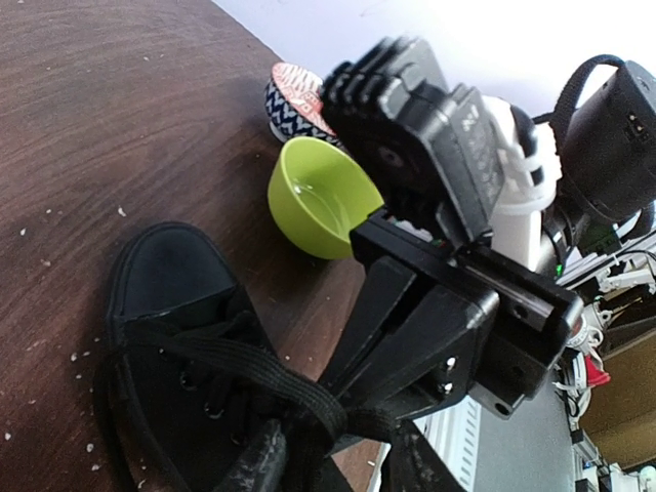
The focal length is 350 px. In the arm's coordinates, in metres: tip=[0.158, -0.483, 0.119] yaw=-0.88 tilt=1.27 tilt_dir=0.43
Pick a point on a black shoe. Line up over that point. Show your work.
Black shoe: at (227, 419)
Going straight down, the gripper lands at: (334, 436)
Error right in the picture ≈ -0.012 m
Error up in the picture ≈ 0.014 m
Picture right, in the arm's axes = (cos(yaw), sin(yaw)) = (cos(-0.88), sin(-0.88)) = (0.637, -0.771)
Picture up, in the arm's axes = (-sin(yaw), cos(yaw)) = (0.771, 0.637)
Move = error right · picture right + error up · picture up = -0.012 · (0.637, -0.771) + 0.014 · (0.771, 0.637) = (0.003, 0.018) m
New position = tip + move = (0.158, -0.483) + (0.003, 0.018) = (0.161, -0.465) m
Distance to move = √(0.003² + 0.018²) = 0.018 m
Already lined up (within 0.02 m)? 0.018 < 0.02, so yes
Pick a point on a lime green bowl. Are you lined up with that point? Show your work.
Lime green bowl: at (322, 195)
Going straight down, the gripper lands at: (334, 436)
Error right in the picture ≈ 0.045 m (measured parallel to the ground, though from here the point appears left of the landing spot)
Error up in the picture ≈ 0.237 m
Picture right, in the arm's axes = (cos(yaw), sin(yaw)) = (cos(-0.88), sin(-0.88)) = (0.637, -0.771)
Picture up, in the arm's axes = (-sin(yaw), cos(yaw)) = (0.771, 0.637)
Move = error right · picture right + error up · picture up = 0.045 · (0.637, -0.771) + 0.237 · (0.771, 0.637) = (0.211, 0.116) m
New position = tip + move = (0.158, -0.483) + (0.211, 0.116) = (0.369, -0.367) m
Distance to move = √(0.211² + 0.116²) = 0.241 m
Lined up (within 0.02 m)? 0.241 ≥ 0.02, so no
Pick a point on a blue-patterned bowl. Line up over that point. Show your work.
Blue-patterned bowl: at (292, 107)
Going straight down, the gripper lands at: (334, 436)
Error right in the picture ≈ -0.023 m
Error up in the picture ≈ 0.273 m
Picture right, in the arm's axes = (cos(yaw), sin(yaw)) = (cos(-0.88), sin(-0.88)) = (0.637, -0.771)
Picture up, in the arm's axes = (-sin(yaw), cos(yaw)) = (0.771, 0.637)
Move = error right · picture right + error up · picture up = -0.023 · (0.637, -0.771) + 0.273 · (0.771, 0.637) = (0.196, 0.192) m
New position = tip + move = (0.158, -0.483) + (0.196, 0.192) = (0.354, -0.291) m
Distance to move = √(0.196² + 0.192²) = 0.274 m
Already lined up (within 0.02 m)? 0.274 ≥ 0.02, so no
